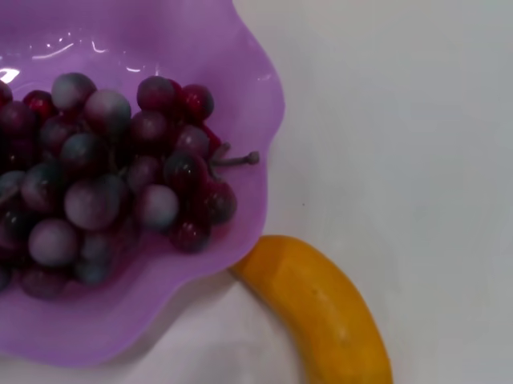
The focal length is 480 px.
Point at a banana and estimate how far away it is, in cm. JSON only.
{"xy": [321, 313], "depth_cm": 21.7}
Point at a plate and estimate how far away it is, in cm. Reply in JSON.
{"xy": [240, 64], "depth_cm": 24.3}
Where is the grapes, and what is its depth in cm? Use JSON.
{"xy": [104, 185], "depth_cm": 18.7}
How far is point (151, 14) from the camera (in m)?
0.261
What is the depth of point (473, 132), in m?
0.303
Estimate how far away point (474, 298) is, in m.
0.265
